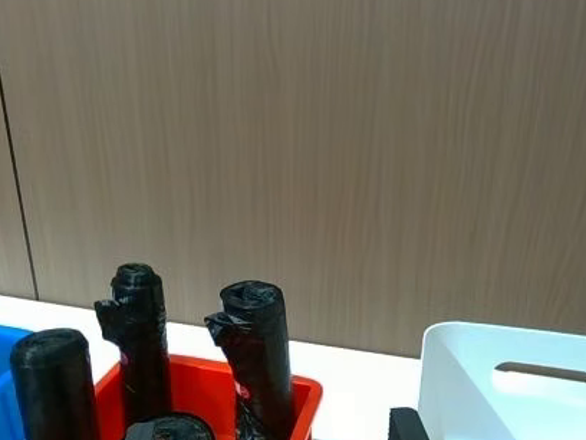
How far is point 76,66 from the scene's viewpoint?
24.42 inches

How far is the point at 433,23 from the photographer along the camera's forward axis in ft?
1.714

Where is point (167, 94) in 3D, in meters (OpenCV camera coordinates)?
(-0.134, -0.133, 0.604)

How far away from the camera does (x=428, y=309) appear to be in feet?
1.983

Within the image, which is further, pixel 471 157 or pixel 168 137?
pixel 168 137

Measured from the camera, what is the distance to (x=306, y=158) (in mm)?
588

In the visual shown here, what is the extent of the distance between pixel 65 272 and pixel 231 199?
25.8cm

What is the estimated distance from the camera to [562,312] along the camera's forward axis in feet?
1.873

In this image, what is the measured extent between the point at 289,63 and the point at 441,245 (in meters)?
0.236

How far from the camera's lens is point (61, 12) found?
0.606 meters

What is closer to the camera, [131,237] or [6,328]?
[6,328]

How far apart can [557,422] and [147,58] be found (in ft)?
1.690

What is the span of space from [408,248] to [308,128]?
16.0 centimetres

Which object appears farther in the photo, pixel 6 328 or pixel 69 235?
pixel 69 235

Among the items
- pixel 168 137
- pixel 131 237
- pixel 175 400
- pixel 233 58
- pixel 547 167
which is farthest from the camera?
pixel 131 237

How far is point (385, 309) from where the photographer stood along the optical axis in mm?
616

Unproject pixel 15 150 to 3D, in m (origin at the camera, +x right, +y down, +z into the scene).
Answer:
(-0.337, -0.085, 0.672)

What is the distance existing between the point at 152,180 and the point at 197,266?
11.2cm

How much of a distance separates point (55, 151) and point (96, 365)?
25.7 centimetres

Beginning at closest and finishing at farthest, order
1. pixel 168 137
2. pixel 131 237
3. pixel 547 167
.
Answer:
1. pixel 547 167
2. pixel 168 137
3. pixel 131 237

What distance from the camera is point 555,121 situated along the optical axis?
1.712ft

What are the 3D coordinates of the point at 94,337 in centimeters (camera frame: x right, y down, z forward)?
(-23.5, 13.8, 64.9)

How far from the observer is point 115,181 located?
0.650m
